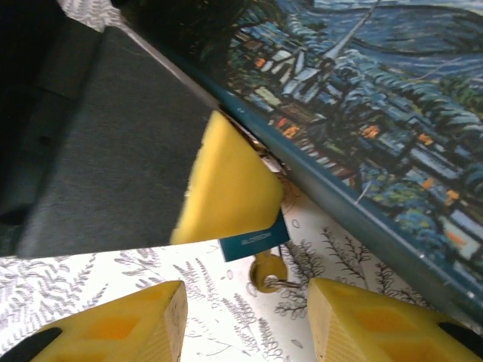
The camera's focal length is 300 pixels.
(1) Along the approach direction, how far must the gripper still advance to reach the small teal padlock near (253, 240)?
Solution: 12 mm.
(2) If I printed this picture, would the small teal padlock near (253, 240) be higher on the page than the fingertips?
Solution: Yes.
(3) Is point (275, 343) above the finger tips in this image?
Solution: No.
